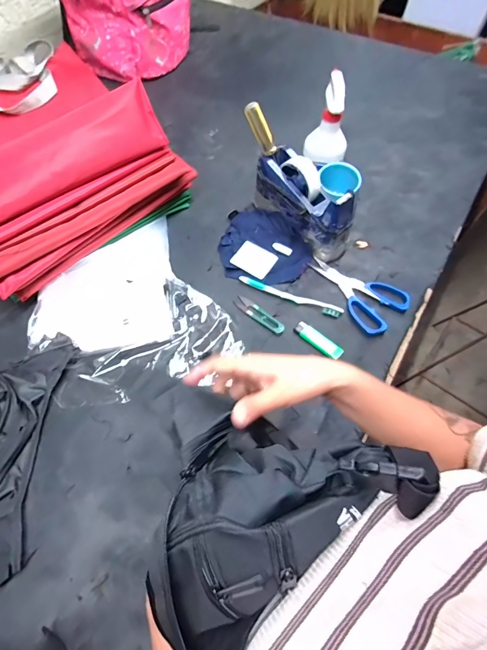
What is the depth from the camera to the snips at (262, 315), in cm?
57.5
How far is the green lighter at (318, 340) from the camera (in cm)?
54.3
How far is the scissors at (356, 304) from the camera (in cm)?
58.7
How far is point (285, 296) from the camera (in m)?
0.578
